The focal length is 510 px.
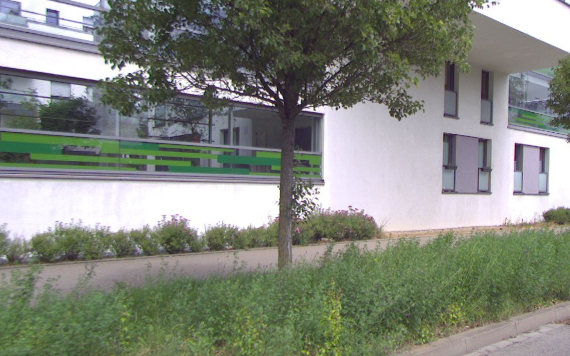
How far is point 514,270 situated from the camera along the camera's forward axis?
251 inches

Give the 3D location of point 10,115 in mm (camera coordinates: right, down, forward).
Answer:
(-6143, -1340, 11991)

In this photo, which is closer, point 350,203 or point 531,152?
point 350,203

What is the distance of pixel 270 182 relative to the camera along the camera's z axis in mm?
14286

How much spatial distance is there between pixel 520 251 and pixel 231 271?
445 centimetres

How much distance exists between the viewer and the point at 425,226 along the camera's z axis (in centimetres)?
1843

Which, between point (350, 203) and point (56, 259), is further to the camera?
point (350, 203)

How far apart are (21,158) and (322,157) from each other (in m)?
8.07

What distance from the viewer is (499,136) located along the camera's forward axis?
70.6 ft

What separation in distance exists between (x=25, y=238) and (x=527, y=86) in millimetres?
23997

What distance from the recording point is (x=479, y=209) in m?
20.6

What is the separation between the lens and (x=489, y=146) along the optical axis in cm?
2139

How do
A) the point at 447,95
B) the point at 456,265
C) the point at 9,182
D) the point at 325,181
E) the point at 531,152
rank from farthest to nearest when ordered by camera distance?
the point at 531,152
the point at 447,95
the point at 325,181
the point at 9,182
the point at 456,265

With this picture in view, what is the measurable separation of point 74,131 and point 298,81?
9768 mm

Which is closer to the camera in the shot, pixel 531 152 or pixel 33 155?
pixel 33 155

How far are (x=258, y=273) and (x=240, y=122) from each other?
1192cm

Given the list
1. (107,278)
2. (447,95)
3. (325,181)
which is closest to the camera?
(107,278)

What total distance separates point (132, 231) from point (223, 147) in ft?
12.6

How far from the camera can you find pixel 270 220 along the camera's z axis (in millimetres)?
14125

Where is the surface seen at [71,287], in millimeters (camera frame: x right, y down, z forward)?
(-3199, 1586, 7863)

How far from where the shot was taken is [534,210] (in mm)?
23468

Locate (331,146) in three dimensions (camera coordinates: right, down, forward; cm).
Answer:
(144, -92, 1565)

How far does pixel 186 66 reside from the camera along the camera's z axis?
5308 mm
